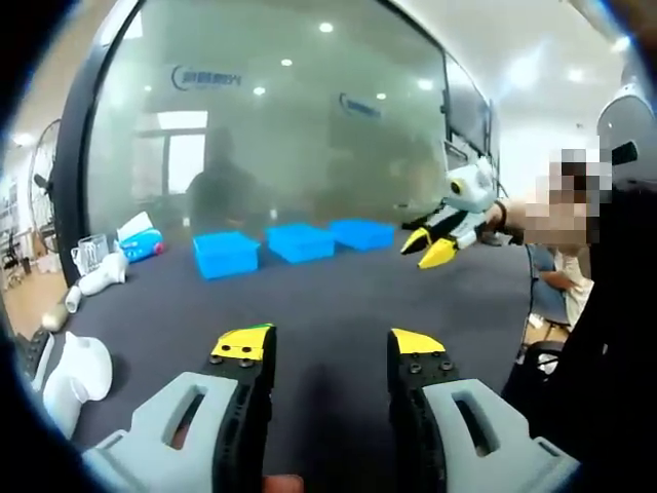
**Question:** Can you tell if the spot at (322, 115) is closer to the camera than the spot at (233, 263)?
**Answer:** no

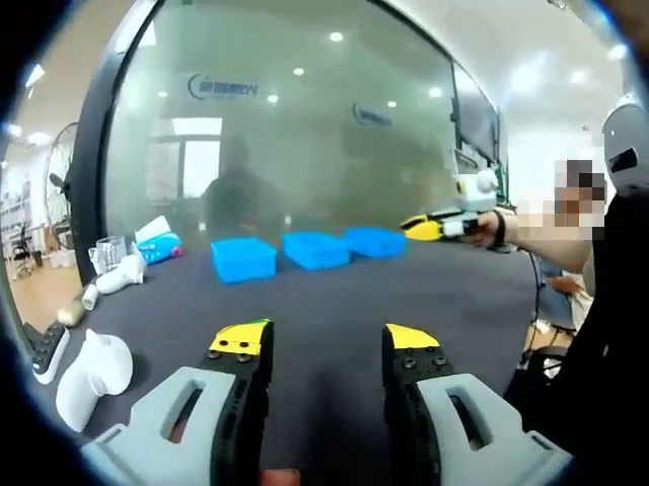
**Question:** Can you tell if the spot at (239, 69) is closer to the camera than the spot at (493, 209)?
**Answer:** no

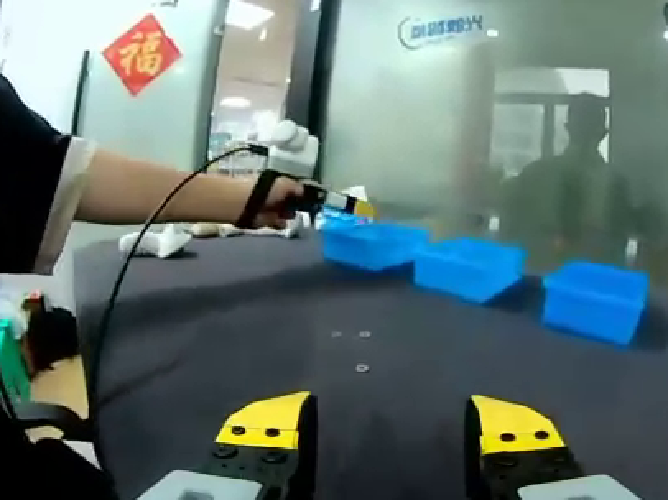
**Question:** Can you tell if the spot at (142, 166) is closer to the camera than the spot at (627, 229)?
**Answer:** yes

